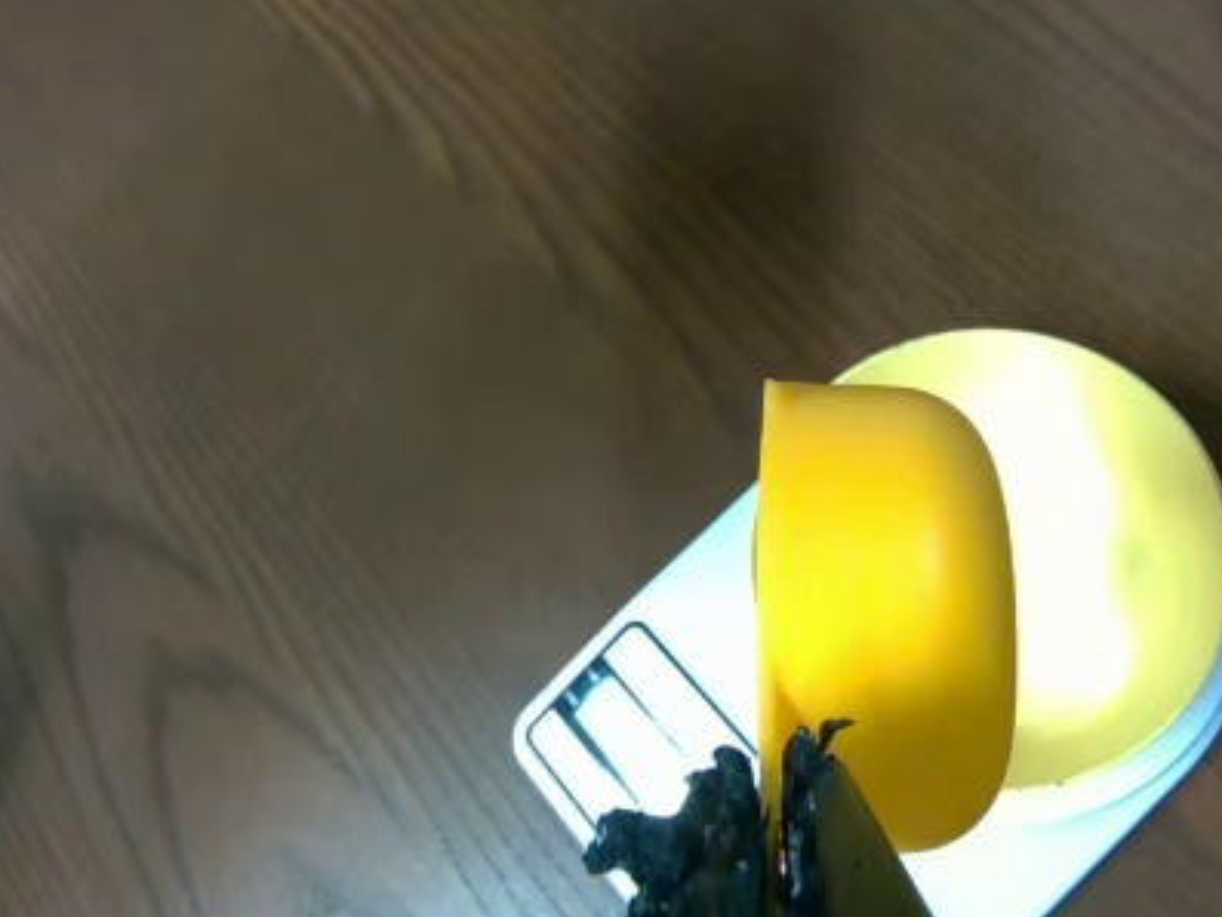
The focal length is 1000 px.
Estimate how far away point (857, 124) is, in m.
0.395
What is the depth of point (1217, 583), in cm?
23.5
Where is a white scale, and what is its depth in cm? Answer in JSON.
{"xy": [651, 696], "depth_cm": 32.0}
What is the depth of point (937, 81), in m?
0.394
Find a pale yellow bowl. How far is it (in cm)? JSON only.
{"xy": [1125, 549], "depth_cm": 27.3}
